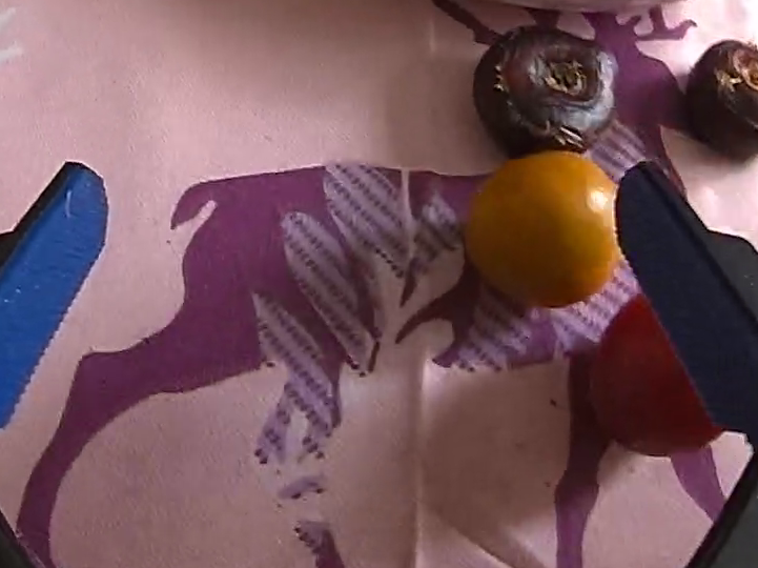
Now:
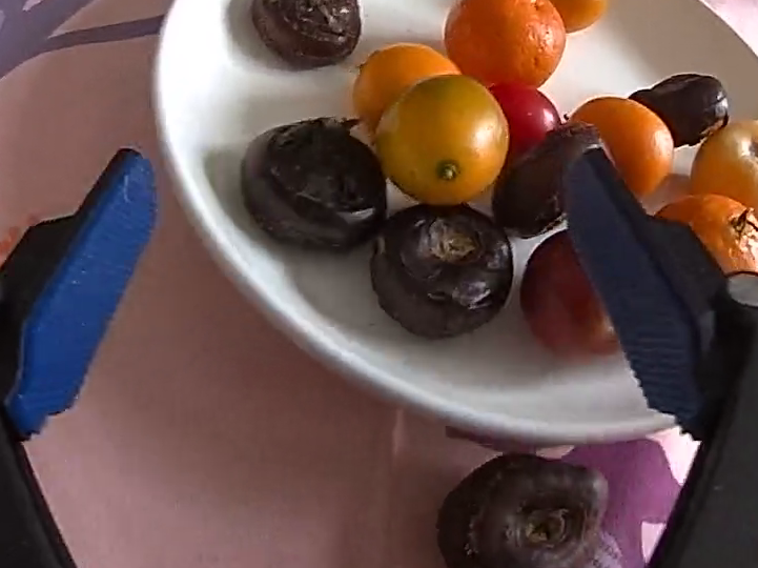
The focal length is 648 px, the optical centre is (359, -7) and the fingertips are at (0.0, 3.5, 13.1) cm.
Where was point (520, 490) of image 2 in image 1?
[538, 44]
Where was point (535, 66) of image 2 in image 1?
out of view
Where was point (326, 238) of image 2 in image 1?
out of view
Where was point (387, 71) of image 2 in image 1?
out of view
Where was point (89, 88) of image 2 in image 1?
out of view
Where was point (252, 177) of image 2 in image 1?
out of view
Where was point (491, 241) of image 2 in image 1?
out of view
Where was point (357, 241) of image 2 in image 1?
out of view
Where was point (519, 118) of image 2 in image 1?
out of view
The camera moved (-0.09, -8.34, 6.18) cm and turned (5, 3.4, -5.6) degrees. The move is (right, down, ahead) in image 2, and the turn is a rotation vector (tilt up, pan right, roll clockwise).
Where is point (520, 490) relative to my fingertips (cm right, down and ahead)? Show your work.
Match in image 1: (538, 44)
Lens distortion: too large to triangulate
Depth: about 11.6 cm
Right of the camera: about 3.8 cm
Down from the camera: about 11.7 cm
Offset = (right, down, depth) - fingertips = (3.8, 11.7, 11.6) - (0.0, 3.5, 13.1) = (3.8, 8.2, -1.5) cm
Between the fingers? no
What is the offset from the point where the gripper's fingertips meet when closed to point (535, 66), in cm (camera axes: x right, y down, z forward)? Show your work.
Match in image 1: out of view, so can't triangulate
Depth: about 22.8 cm
Right of the camera: about 6.4 cm
Down from the camera: about 2.7 cm
Offset = (right, down, depth) - fingertips = (6.4, 2.7, 22.8) - (0.0, 3.5, 13.1) = (6.4, -0.8, 9.7) cm
Between the fingers? no
